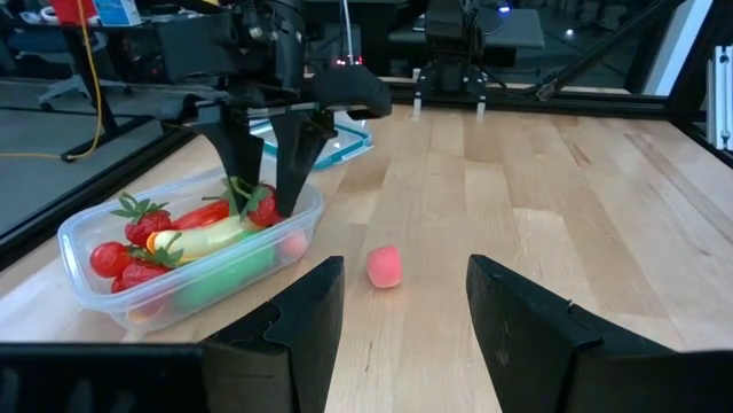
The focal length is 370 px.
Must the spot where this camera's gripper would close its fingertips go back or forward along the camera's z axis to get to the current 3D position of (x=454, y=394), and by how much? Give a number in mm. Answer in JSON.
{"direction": "forward", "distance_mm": 108}

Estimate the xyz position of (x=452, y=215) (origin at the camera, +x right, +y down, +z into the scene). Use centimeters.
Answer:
(8.3, 0.5, 37.2)

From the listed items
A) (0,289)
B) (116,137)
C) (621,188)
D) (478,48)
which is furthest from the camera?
(116,137)

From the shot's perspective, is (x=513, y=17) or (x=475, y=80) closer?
(x=475, y=80)

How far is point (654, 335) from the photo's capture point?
0.827 ft

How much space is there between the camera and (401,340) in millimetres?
249

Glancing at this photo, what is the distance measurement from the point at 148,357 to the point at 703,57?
0.749 m

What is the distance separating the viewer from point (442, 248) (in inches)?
12.94

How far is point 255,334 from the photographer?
0.062m

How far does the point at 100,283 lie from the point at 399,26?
87.1 centimetres

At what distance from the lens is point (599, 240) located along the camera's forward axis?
0.339 metres

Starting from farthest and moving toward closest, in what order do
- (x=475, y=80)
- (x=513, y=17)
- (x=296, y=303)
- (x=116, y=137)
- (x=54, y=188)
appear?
(x=116, y=137) → (x=54, y=188) → (x=513, y=17) → (x=475, y=80) → (x=296, y=303)

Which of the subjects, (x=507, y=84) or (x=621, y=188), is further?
(x=507, y=84)

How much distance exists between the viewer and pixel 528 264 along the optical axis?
31.2 centimetres

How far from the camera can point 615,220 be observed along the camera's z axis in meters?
0.365

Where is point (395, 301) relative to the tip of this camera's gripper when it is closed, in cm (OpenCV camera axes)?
(0.9, 4.9, 16.7)

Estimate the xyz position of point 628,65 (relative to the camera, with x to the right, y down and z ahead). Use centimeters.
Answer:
(190.1, -106.2, 270.1)

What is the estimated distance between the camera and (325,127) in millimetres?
280

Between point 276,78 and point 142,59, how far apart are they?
12.991ft

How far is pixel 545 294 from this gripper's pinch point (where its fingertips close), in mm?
41

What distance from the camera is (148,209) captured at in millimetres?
290

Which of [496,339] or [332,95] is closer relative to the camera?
[496,339]

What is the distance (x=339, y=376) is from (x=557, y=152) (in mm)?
424

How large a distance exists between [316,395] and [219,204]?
10.90 inches

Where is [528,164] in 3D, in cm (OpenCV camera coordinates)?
(19.9, -5.7, 46.5)

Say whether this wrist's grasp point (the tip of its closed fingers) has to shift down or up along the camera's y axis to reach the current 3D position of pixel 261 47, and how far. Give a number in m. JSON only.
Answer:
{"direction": "up", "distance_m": 0.124}

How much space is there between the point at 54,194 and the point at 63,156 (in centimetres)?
48.2
